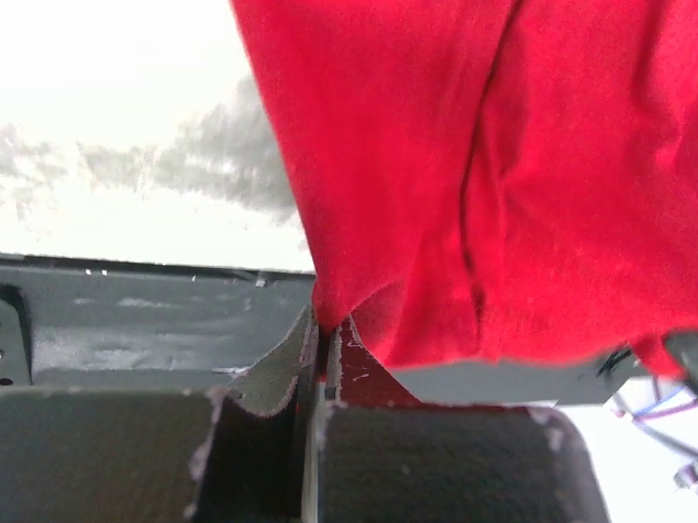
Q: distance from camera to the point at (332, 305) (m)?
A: Maybe 0.133 m.
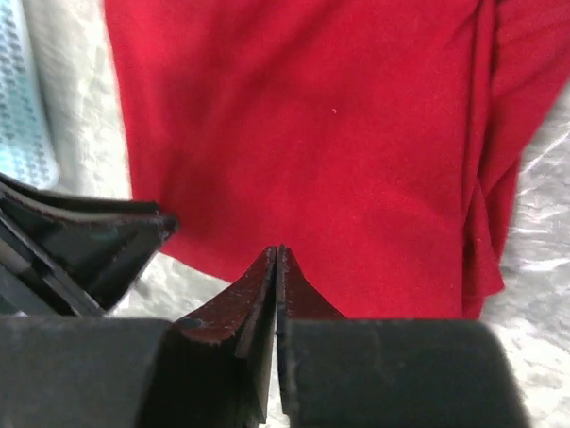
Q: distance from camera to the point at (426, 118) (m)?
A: Maybe 0.173 m.
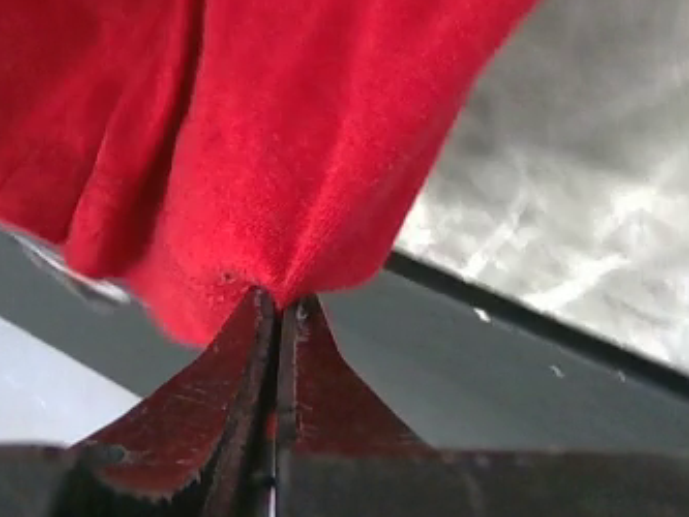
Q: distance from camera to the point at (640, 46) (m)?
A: Maybe 0.190 m.
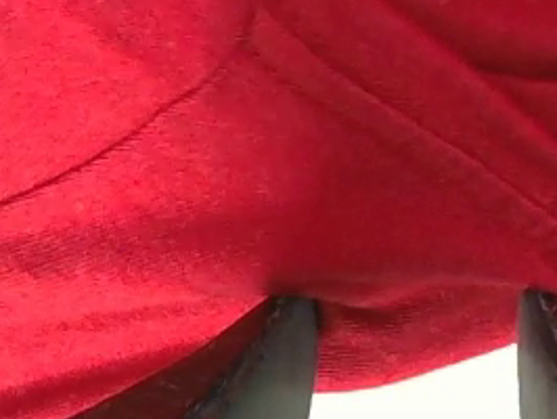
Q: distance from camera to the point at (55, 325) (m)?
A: Maybe 0.156 m.
